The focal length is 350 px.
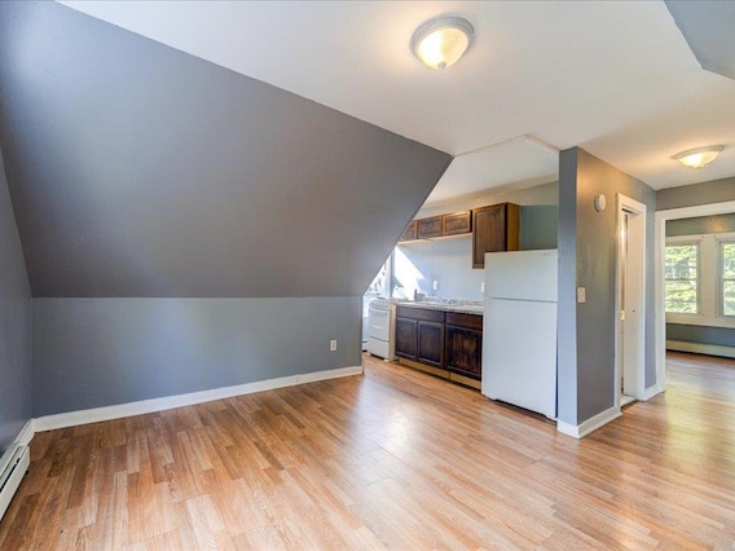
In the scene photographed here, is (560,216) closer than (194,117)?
No

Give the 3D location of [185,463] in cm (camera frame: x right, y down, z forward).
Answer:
(-115, 119, 222)

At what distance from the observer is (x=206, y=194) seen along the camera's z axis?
244 centimetres

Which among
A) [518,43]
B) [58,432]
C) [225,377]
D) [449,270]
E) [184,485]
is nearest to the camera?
[518,43]

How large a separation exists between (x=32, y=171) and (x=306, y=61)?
1.67 m

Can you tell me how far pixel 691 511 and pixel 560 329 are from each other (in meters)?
1.31

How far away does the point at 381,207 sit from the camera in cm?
321

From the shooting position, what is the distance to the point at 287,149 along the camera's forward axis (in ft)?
7.72

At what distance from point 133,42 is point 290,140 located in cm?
92

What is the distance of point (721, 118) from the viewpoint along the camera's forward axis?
2305mm

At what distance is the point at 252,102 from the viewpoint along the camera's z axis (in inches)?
79.5

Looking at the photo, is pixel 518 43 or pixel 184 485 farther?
pixel 184 485

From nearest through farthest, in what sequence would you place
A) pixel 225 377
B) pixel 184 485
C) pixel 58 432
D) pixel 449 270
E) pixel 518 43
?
pixel 518 43 < pixel 184 485 < pixel 58 432 < pixel 225 377 < pixel 449 270

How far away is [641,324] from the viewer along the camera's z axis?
11.9 feet

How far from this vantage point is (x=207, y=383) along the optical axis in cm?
335

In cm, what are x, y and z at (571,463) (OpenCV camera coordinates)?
(135, 125, 234)

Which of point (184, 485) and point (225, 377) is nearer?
point (184, 485)

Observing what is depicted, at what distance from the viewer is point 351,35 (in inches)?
61.3

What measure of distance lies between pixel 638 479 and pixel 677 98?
2292 mm

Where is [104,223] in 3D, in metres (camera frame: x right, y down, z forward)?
(-1.79, -0.36, 2.38)

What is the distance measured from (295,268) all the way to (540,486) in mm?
2594

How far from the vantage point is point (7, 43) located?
59.5 inches

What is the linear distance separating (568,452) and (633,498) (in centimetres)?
53
